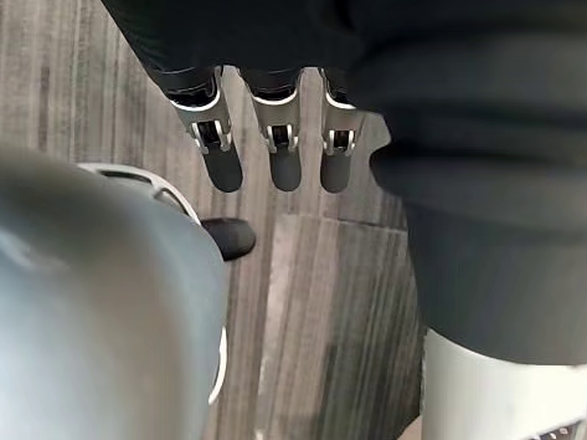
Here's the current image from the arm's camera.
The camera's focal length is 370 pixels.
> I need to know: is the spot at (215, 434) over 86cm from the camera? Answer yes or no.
no
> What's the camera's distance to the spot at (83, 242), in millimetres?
Looking through the camera, the spot at (83, 242) is about 116mm away.
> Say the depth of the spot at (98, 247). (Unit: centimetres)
The distance between the lens and the spot at (98, 247) is 11.9cm.
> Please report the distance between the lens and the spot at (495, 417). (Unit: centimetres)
The spot at (495, 417) is at a depth of 5.9cm.
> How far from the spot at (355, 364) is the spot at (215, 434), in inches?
Between the spot at (215, 434) and the spot at (355, 364), the distance is 10.3in.
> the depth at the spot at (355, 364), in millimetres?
The spot at (355, 364) is at a depth of 633mm.
